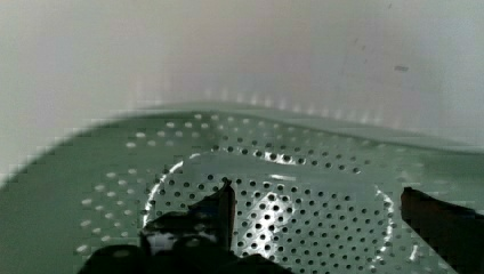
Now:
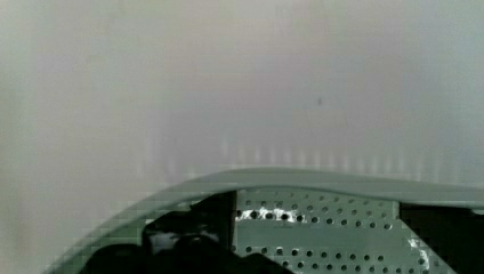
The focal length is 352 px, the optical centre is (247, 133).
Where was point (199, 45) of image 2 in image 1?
out of view
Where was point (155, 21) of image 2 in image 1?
out of view
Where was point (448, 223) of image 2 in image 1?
on the gripper
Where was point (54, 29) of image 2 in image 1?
out of view
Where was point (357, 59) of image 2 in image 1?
out of view
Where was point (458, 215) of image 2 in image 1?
on the gripper
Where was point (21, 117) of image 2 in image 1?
out of view
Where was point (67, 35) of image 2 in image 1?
out of view
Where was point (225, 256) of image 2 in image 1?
on the gripper
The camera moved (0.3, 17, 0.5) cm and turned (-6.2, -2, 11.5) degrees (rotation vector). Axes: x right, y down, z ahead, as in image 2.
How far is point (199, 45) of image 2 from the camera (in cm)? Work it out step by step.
In image 1: out of view, so can't triangulate
Depth by eye ≈ 18.3 cm
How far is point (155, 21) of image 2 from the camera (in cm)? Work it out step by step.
In image 1: out of view, so can't triangulate
Depth by eye ≈ 18.6 cm
